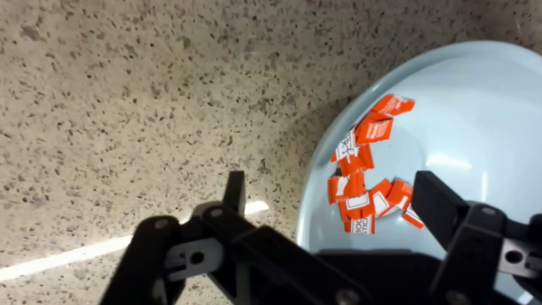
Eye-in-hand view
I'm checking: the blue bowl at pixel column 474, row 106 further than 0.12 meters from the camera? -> yes
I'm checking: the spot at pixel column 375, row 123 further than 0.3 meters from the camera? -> no
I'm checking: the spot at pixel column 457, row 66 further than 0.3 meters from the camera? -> no
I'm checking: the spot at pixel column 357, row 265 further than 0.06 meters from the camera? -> yes
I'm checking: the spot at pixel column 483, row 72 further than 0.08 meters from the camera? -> yes
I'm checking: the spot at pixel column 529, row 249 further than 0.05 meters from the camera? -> yes
